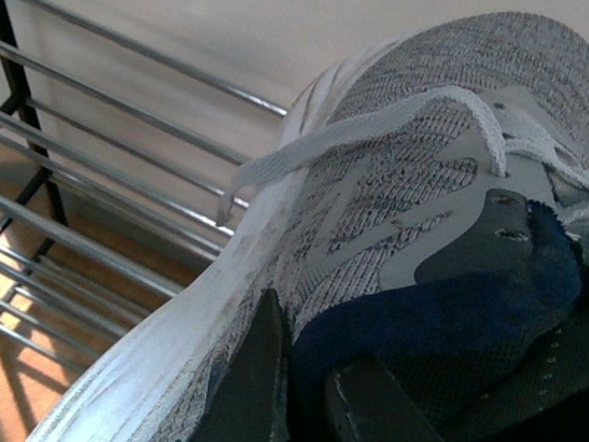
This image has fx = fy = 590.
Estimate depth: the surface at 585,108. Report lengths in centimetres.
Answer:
around 16.9 centimetres
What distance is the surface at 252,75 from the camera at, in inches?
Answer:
around 19.6 inches
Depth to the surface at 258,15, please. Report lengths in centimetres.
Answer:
around 44.7 centimetres
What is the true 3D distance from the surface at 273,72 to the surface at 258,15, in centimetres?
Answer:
around 5.6 centimetres
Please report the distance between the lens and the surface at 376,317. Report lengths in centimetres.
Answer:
around 8.4 centimetres
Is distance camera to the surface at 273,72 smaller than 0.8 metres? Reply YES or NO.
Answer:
YES
